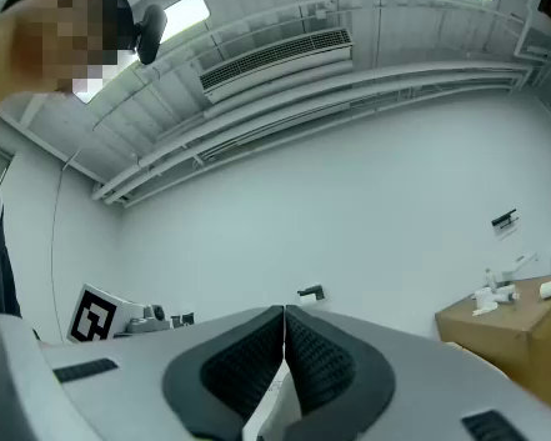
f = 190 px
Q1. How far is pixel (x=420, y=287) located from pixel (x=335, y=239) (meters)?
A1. Around 0.721 meters.

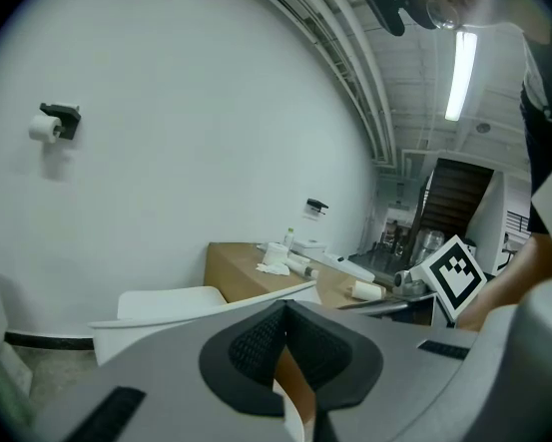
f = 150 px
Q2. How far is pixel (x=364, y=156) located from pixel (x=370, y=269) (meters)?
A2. Around 2.049 meters.

